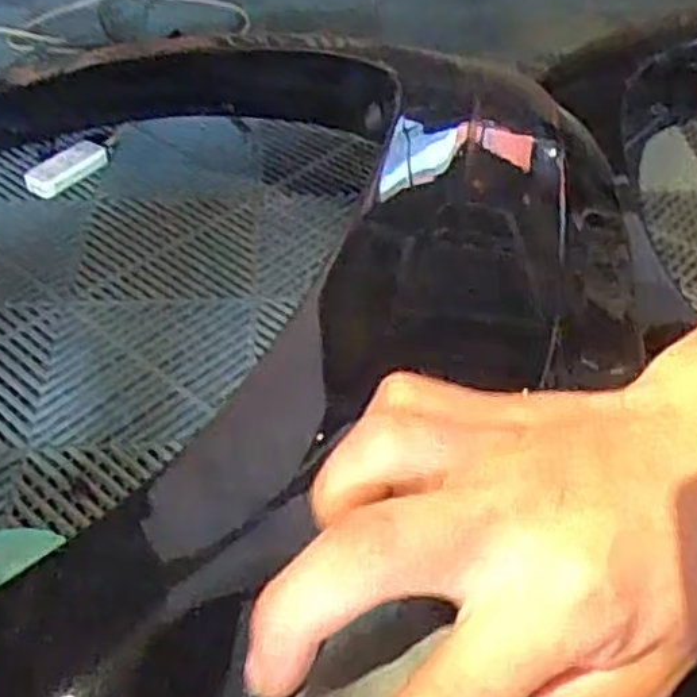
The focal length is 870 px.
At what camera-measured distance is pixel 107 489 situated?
0.755 metres

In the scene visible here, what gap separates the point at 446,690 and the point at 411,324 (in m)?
1.043

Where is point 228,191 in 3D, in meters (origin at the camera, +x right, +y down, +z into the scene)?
(-0.146, -0.192, 1.066)

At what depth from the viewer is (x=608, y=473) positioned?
0.235 metres

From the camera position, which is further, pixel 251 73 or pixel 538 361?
pixel 538 361

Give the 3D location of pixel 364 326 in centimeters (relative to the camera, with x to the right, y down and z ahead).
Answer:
(2.2, -3.2, 123.6)

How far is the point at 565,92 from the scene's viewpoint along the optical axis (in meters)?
1.232

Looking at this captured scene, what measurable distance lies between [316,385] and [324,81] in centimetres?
42.6

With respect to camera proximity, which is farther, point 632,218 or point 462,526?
point 632,218

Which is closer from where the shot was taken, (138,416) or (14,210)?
(138,416)

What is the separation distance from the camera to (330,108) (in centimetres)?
113.1

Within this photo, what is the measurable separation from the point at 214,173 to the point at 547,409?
0.885 metres

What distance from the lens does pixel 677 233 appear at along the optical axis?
102.8 centimetres

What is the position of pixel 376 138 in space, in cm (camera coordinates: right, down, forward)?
(3.6, -27.3, 112.6)

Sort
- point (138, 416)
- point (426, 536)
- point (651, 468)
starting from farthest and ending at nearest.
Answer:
point (138, 416) → point (651, 468) → point (426, 536)

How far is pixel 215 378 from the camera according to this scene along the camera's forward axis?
0.848 meters

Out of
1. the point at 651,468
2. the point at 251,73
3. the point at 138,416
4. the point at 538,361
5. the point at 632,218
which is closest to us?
the point at 651,468

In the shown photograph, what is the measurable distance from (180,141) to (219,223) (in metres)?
0.150

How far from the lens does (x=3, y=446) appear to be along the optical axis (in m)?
0.786

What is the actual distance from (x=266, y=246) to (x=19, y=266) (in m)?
0.271

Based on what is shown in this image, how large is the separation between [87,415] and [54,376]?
0.068 metres

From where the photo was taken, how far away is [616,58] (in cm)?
118.3

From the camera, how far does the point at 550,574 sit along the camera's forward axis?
0.216m
